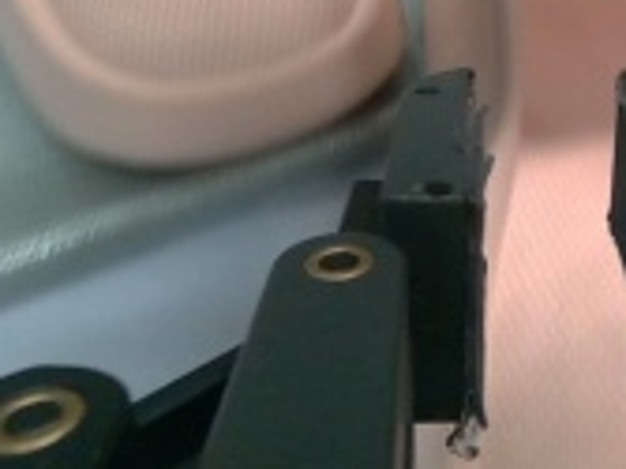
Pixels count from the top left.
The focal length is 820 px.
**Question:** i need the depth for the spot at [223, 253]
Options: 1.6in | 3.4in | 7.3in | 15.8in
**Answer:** 7.3in

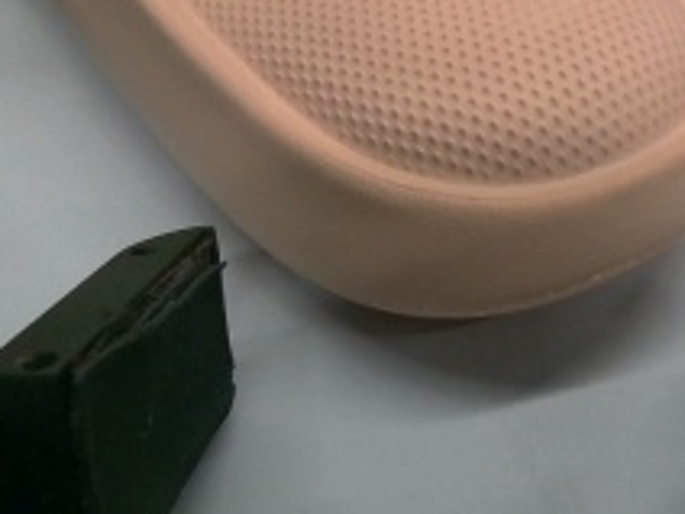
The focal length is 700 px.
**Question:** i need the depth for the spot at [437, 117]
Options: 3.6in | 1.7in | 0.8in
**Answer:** 3.6in

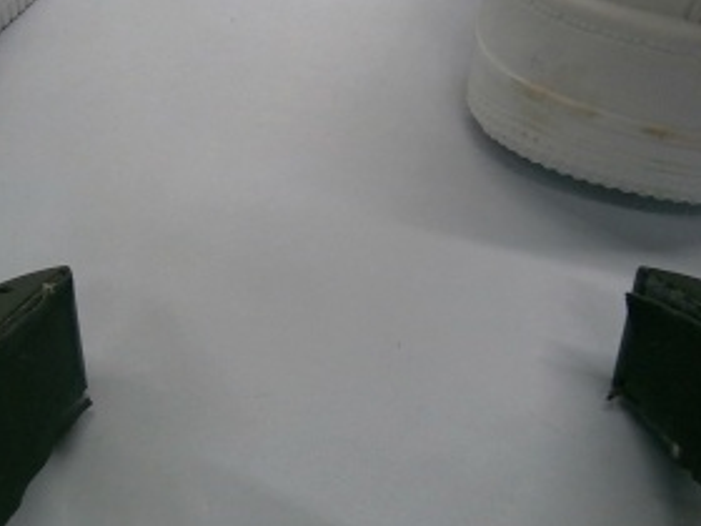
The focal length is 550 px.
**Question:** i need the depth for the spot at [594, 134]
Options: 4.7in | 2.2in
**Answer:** 4.7in

